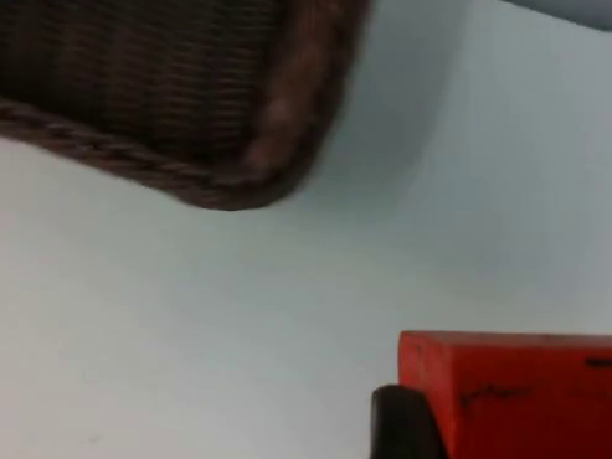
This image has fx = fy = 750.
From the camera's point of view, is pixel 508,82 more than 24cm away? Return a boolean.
True

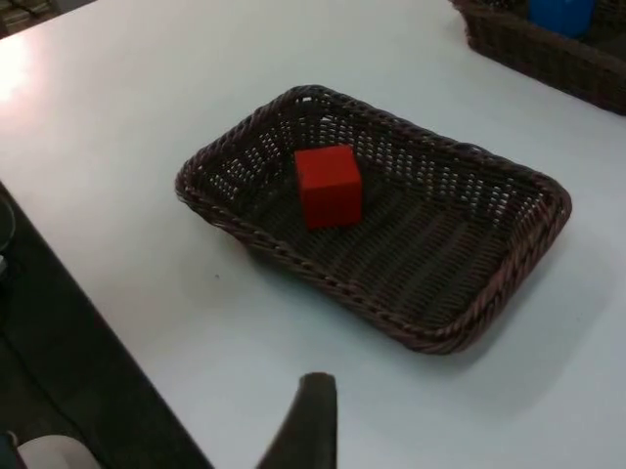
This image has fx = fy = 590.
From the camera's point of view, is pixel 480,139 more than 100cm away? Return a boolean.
False

